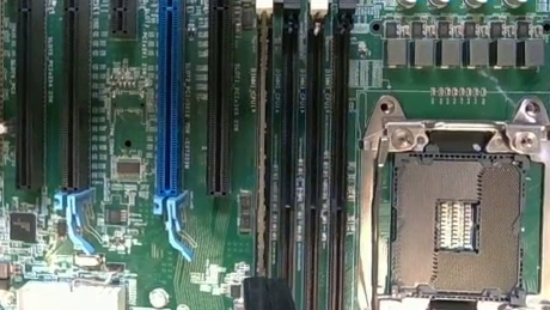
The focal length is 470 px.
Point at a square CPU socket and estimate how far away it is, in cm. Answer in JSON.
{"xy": [457, 205], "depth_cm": 18.9}
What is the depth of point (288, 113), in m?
0.192
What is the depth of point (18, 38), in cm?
19.5
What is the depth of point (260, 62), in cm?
17.3
